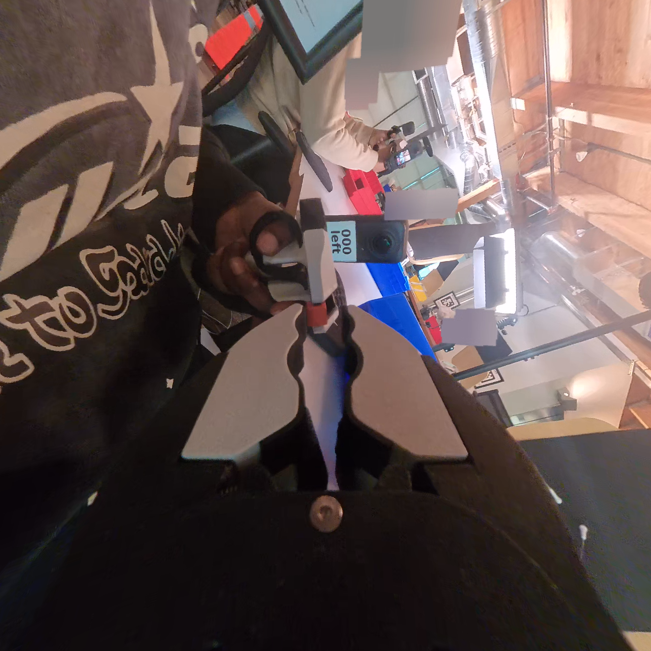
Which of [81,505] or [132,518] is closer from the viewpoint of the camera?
[132,518]

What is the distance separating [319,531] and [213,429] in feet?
0.116

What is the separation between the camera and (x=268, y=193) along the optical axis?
903 mm

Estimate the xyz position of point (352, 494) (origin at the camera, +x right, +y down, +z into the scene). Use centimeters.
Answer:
(0.5, 3.3, 5.3)

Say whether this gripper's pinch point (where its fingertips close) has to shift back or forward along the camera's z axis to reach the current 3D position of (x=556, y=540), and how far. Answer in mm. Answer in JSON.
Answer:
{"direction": "back", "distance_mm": 94}

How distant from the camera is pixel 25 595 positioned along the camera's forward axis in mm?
89

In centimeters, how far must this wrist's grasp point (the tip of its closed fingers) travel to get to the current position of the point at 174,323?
11.4

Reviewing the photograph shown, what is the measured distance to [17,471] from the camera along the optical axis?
3.61 inches

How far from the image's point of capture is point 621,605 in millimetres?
418

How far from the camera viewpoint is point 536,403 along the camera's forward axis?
4758 mm

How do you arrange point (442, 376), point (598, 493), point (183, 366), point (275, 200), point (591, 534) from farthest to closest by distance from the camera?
point (275, 200) → point (598, 493) → point (591, 534) → point (183, 366) → point (442, 376)

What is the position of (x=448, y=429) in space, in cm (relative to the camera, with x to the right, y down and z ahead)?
(3.1, 2.7, 7.0)

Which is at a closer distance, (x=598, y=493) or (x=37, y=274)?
(x=37, y=274)

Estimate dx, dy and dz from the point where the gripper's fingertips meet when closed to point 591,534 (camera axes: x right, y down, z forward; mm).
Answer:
(466, 374, 334)

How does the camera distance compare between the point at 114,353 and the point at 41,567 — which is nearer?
the point at 41,567

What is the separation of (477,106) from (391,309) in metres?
6.433

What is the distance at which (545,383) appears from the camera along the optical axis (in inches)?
173.22

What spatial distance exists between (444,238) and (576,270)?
11.629ft

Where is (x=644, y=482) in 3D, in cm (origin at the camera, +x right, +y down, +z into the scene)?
(58.9, 29.0, 50.5)

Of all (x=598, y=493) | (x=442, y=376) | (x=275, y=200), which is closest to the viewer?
(x=442, y=376)

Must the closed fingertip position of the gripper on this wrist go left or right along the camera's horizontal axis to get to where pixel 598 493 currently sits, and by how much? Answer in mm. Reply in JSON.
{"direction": "right", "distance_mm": 513}

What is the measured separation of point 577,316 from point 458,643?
6260 millimetres

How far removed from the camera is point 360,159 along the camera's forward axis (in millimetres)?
895

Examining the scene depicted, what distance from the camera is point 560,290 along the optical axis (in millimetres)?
4327

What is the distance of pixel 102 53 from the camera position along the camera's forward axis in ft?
0.276

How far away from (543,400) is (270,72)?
589.6 cm

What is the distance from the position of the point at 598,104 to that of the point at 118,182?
4.697m
